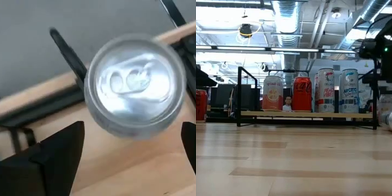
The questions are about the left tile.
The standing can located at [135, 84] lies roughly 3 centimetres from the fingertips.
